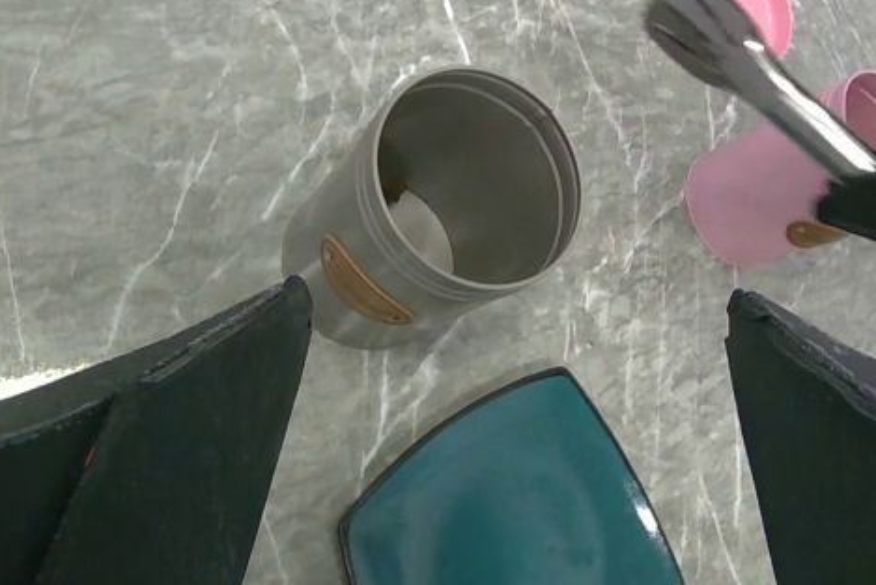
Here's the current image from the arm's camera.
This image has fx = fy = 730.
Give the distance from the end effector fingertips to the metal cup.
(A) 29.6 cm
(B) 18.4 cm
A
Side offset from my fingertips to the teal square plate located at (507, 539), in cm?
1.6 cm left.
Along the direction of approach, how far does the pink container located at (753, 184) lie ahead of the tips?
(A) 16.8 cm
(B) 28.8 cm
B
Is the pink container located at (753, 184) right of the gripper or left of it?
(A) right
(B) left
A
Tell me how much farther the gripper must advance to line up with the teal square plate.
(A) 15.5 cm
(B) 29.7 cm
(C) 8.1 cm
(D) 4.2 cm
D
